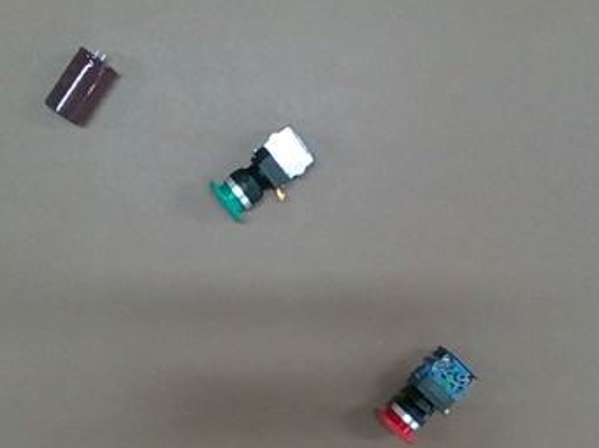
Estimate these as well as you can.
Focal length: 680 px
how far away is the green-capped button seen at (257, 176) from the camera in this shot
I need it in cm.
Depth: 52 cm.
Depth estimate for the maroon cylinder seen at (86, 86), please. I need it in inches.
It's about 20 in away.
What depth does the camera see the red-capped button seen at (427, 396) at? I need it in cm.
Looks like 54 cm.
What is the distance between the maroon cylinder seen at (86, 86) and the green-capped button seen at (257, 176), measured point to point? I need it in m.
Straight line: 0.14 m.
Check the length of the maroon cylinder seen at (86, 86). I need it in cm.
I'd guess 5 cm.
